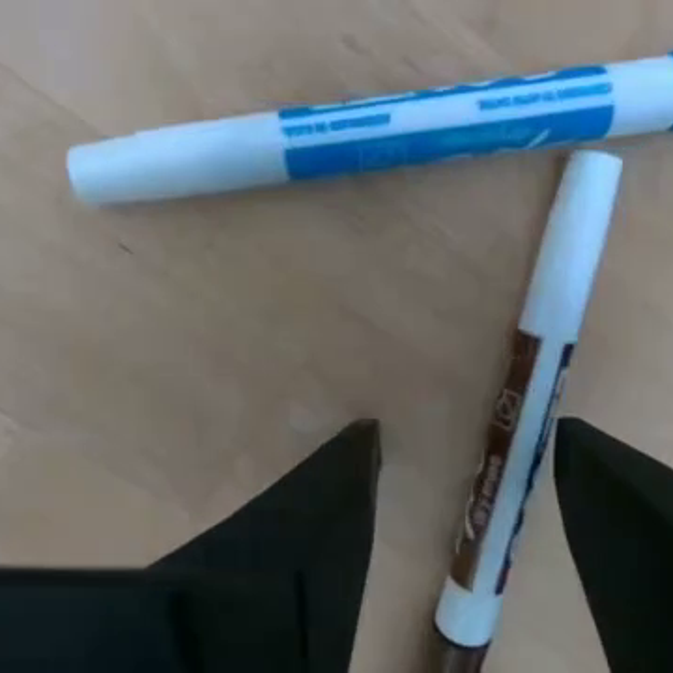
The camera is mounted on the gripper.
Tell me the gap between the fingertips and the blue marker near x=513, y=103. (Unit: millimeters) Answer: 57
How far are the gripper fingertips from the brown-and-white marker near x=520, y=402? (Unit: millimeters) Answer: 16
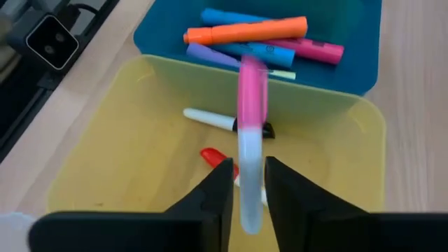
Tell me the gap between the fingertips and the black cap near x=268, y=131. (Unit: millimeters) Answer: 96
